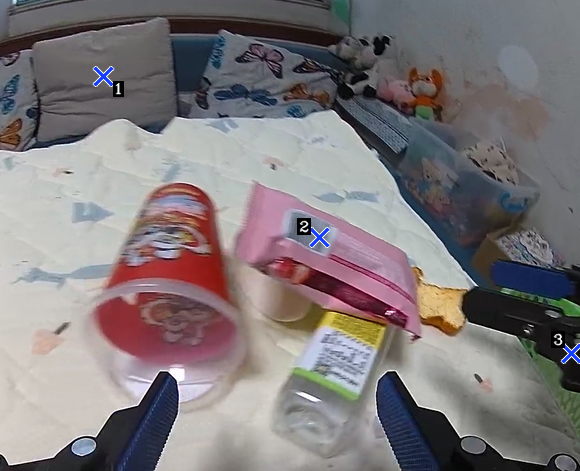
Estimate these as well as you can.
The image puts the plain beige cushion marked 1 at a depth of 1166 millimeters.
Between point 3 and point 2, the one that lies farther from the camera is point 2.
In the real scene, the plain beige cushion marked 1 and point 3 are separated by 1530 millimeters, point to point.
